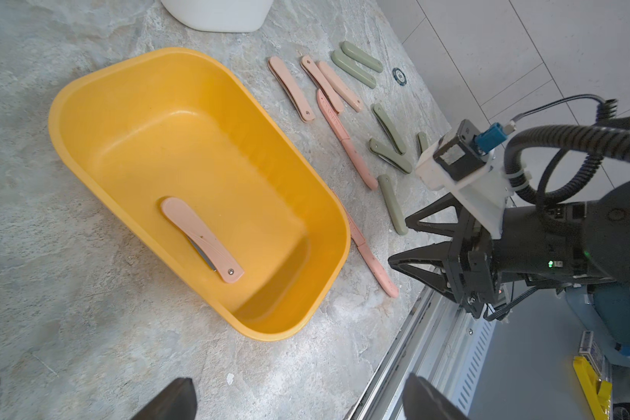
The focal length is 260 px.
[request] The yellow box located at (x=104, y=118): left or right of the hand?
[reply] Left.
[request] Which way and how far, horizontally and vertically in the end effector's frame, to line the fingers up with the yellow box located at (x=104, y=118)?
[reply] Left: 164 millimeters; up: 76 millimeters.
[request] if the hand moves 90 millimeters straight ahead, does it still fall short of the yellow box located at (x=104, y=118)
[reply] Yes.
